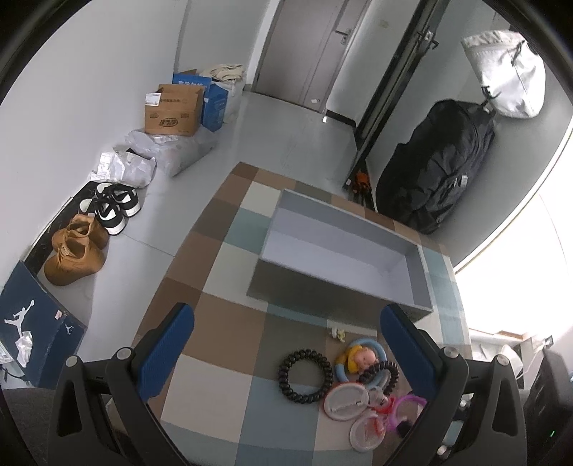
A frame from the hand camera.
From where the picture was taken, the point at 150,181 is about 81.4 cm away.
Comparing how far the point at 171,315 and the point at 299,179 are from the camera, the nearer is the point at 171,315.
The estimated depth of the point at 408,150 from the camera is 53.3 cm.
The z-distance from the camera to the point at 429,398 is 5.0 cm.
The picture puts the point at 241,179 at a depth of 31.4 cm.
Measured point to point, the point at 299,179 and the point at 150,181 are 74.3 cm apart.
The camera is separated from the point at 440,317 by 26.0 cm.
